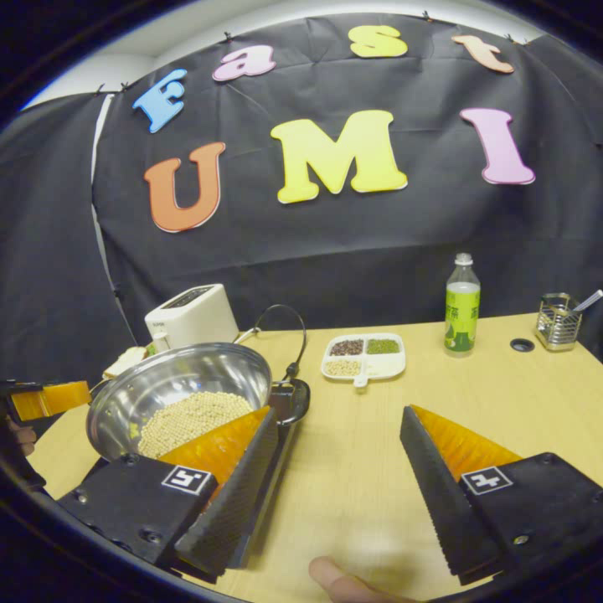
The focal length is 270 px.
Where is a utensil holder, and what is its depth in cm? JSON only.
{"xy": [556, 321], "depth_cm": 40.1}
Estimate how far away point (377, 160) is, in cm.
63.7
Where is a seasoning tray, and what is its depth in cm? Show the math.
Pixel: (381, 365)
Opposite edges: (322, 362), (405, 357)
Size in the image = sqrt((405 - 322)^2 + (362 - 357)^2) = 83 px
Physical size ≈ 16.0 cm
Depth = focal length * physical size / size in the image = 270 * 16.0 / 83 = 52.0 cm
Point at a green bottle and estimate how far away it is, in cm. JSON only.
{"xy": [463, 283], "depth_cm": 43.1}
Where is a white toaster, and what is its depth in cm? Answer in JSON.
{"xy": [191, 319], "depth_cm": 48.1}
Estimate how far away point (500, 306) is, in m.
0.71
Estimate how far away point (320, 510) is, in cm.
22.2
